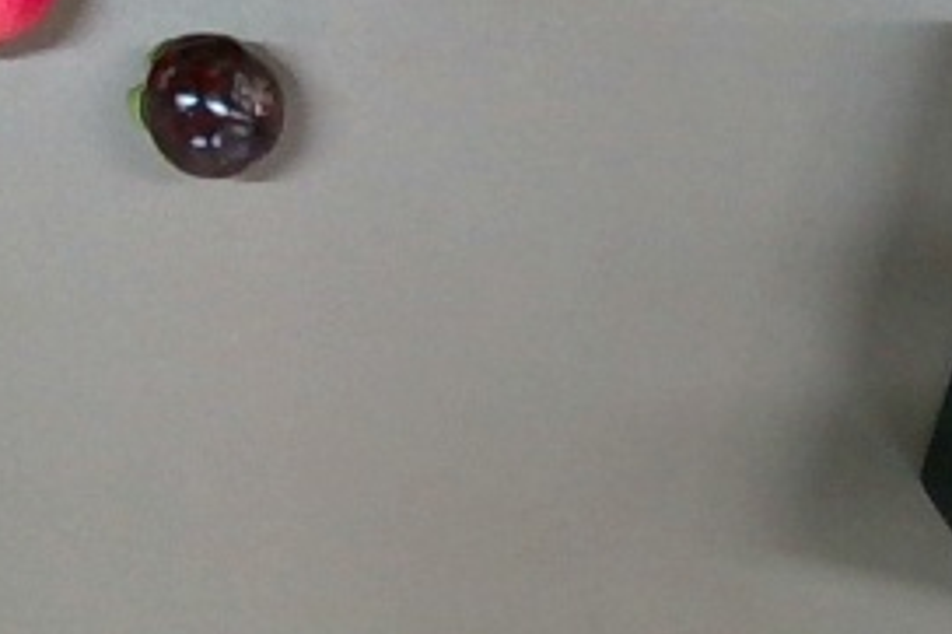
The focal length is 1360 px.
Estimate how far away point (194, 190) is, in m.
0.611
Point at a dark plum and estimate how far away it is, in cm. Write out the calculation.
Pixel: (211, 103)
Opposite edges: (156, 49), (263, 156)
Apparent size = √((263 - 156)² + (156 - 49)²) = 151 px
Physical size ≈ 6.2 cm
Depth = focal length · physical size / apparent size = 1360 · 6.2 / 151 = 55.8 cm
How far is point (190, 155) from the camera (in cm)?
56.3
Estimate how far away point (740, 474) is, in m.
0.623
